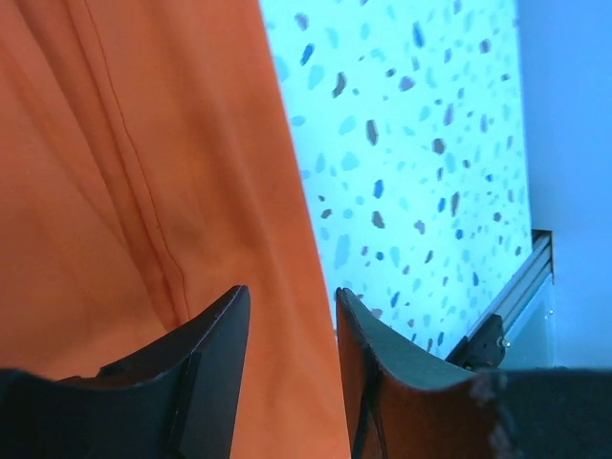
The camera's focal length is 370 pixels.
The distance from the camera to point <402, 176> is 12.8 inches.
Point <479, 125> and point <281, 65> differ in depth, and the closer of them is point <281, 65>.
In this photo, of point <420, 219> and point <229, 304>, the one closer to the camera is point <229, 304>.
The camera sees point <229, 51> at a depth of 8.1 inches.
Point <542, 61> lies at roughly 18.4 inches from the camera.
